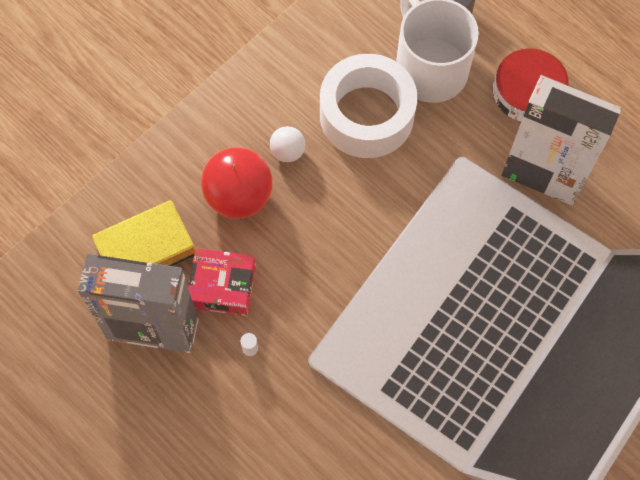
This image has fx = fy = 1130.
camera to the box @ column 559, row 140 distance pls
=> 1.19 m.
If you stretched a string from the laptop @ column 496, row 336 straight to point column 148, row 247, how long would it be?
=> 0.39 m.
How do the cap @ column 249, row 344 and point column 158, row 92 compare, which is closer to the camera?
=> The cap @ column 249, row 344.
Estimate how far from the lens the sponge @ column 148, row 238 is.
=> 1.25 m.
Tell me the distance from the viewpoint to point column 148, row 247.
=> 1.25 m.
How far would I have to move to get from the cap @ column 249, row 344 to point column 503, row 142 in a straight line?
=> 0.39 m.
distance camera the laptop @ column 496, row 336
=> 1.23 m.
